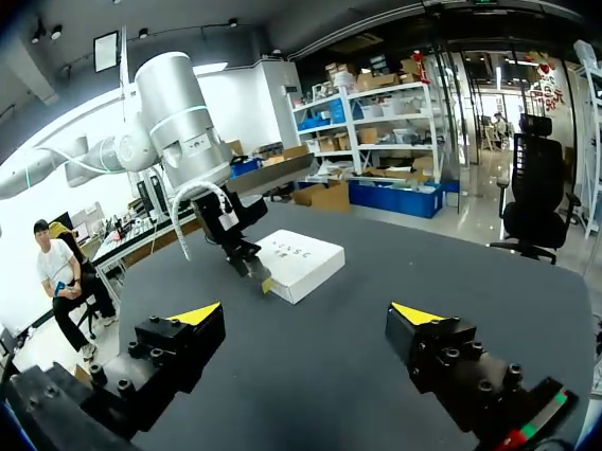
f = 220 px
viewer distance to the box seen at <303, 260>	41 cm.
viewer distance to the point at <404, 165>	277 cm.
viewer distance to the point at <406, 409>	15 cm.
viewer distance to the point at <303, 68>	353 cm.
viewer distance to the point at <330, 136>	329 cm.
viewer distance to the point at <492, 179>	257 cm.
